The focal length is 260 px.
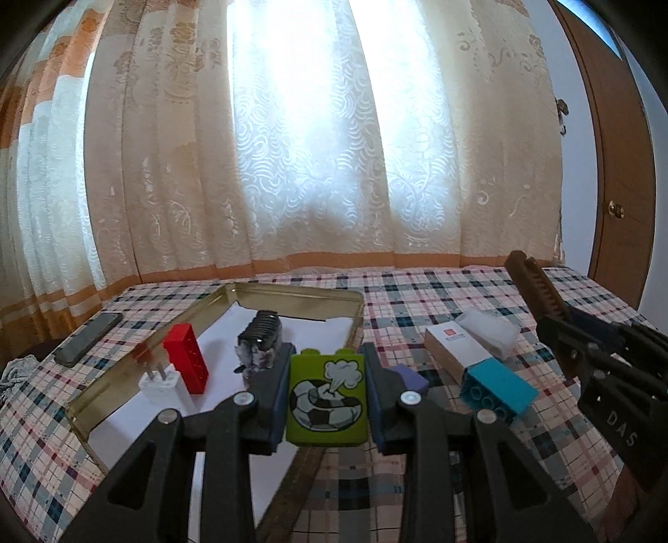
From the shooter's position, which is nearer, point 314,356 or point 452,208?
point 314,356

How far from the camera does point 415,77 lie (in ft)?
1.056

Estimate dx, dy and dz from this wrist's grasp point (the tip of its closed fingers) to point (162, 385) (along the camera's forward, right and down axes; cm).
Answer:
(2.2, -12.4, 4.0)

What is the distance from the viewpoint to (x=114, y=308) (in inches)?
15.69

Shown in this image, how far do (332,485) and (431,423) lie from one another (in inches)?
4.69

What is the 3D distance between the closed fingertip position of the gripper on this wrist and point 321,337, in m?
0.165

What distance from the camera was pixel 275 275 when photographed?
0.495m

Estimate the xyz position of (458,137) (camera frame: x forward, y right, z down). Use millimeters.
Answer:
(381, 253, -284)

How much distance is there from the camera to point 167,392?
15.3 cm

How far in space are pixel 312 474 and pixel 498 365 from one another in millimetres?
177

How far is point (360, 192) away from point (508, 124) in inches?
14.27

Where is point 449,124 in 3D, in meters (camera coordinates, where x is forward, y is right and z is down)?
(0.358, 0.225, -0.295)

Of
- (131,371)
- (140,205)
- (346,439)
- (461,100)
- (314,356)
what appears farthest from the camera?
(140,205)

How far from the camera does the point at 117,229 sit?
43.8 centimetres

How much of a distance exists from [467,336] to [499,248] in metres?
0.357

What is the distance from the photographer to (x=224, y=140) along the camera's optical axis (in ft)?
1.237

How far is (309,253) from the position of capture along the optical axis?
507mm

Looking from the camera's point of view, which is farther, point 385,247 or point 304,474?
point 385,247

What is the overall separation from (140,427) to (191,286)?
0.367 metres

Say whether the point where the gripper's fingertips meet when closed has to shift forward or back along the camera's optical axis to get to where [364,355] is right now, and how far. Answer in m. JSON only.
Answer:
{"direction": "back", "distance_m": 0.025}

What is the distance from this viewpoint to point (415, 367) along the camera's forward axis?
24.0cm

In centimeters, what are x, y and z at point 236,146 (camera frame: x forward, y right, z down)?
(38.2, -15.8, -24.6)

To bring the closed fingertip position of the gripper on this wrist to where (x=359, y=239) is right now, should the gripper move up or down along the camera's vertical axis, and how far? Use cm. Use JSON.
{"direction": "up", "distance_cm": 12.1}

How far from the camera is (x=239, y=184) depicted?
0.417 meters

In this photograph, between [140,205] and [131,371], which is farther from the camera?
[140,205]

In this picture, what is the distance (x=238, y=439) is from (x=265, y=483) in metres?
0.114

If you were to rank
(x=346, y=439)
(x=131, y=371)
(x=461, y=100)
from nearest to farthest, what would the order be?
(x=346, y=439) → (x=131, y=371) → (x=461, y=100)
